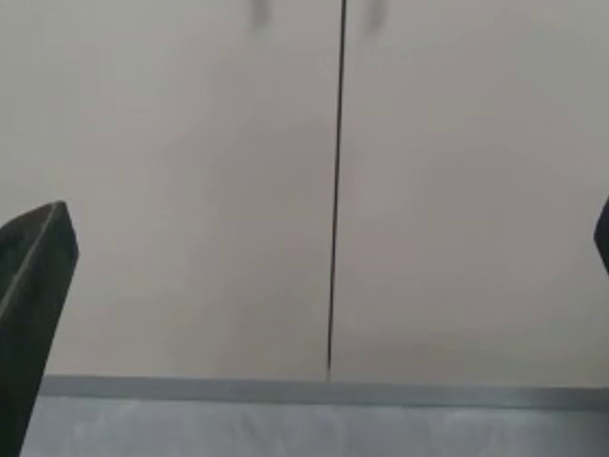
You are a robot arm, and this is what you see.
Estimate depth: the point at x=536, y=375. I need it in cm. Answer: roughly 75.7 centimetres
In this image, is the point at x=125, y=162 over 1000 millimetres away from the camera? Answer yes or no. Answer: no
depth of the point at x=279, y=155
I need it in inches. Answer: roughly 22.9 inches
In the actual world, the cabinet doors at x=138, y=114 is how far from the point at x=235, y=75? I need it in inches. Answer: roughly 3.4 inches
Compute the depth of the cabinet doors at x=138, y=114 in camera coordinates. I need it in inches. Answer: roughly 22.0 inches
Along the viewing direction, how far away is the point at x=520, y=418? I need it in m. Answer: roughly 0.851 metres
